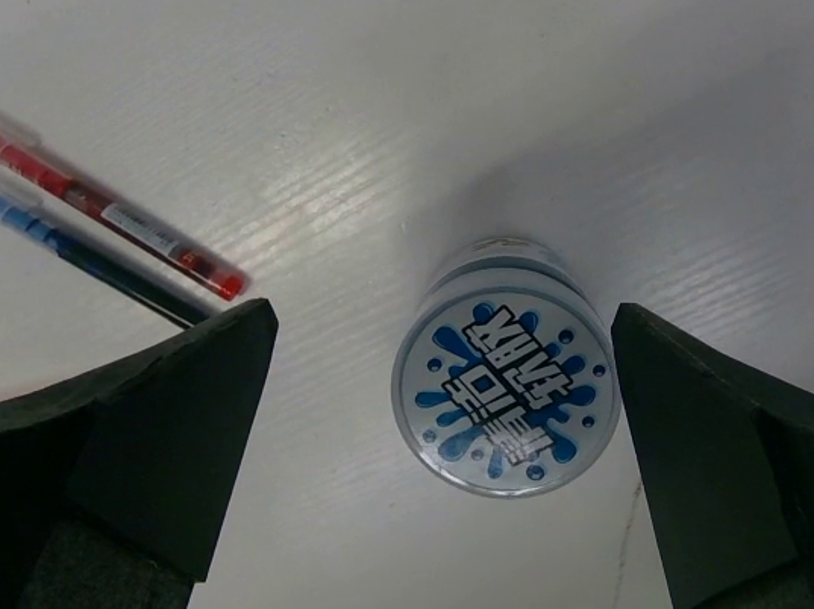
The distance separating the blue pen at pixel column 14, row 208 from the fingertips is 192 millimeters.
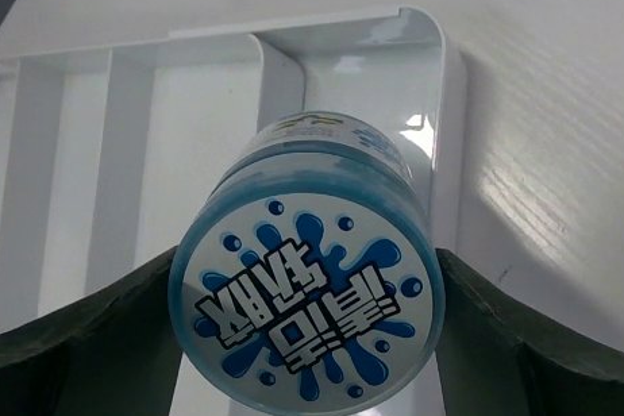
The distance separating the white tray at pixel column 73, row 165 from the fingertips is 244 millimeters.
